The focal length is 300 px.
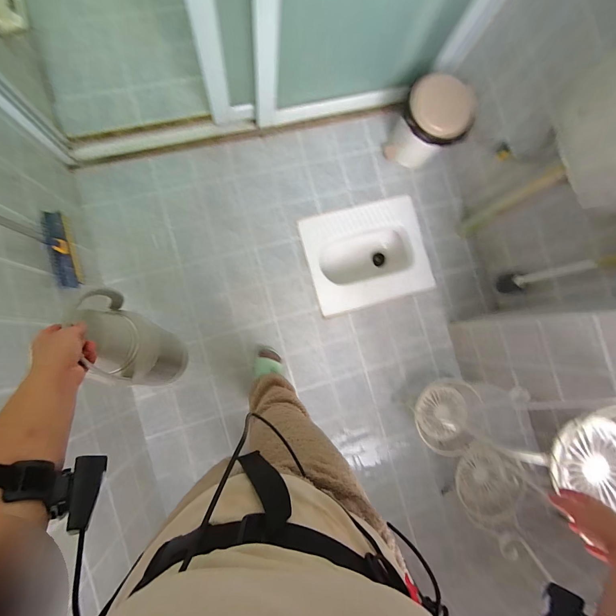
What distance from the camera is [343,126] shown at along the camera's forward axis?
4.377 feet

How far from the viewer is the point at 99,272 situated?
3.677ft

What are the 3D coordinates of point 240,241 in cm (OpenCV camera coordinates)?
(-27.4, -26.4, 122.5)

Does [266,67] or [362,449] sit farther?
[362,449]

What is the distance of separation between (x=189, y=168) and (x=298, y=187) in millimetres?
443

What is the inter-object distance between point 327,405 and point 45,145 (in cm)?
135.7

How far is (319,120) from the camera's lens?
132.8 centimetres

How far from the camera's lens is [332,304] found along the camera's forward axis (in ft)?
4.138

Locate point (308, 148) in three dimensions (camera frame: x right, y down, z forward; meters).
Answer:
(0.001, -0.676, 1.326)

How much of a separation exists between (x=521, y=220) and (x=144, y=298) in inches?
56.21

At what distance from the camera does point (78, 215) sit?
1097 millimetres

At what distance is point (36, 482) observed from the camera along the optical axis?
0.267 metres

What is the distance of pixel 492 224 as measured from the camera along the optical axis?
4.038 ft

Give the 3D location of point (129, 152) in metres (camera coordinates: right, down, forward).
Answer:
(-0.704, -0.610, 1.212)

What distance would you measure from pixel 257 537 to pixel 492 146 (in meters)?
1.421

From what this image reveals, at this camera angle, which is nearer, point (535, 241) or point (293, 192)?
point (535, 241)

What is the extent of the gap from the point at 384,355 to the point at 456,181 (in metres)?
0.811

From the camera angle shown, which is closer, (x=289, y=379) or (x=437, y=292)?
(x=289, y=379)

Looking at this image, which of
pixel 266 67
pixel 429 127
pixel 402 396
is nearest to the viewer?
pixel 266 67

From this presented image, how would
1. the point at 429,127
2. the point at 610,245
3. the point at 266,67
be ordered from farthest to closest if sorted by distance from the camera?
1. the point at 429,127
2. the point at 266,67
3. the point at 610,245

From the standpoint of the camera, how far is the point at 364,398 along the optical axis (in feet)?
4.111

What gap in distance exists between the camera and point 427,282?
1.335m

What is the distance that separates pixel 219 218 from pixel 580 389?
130.6 centimetres
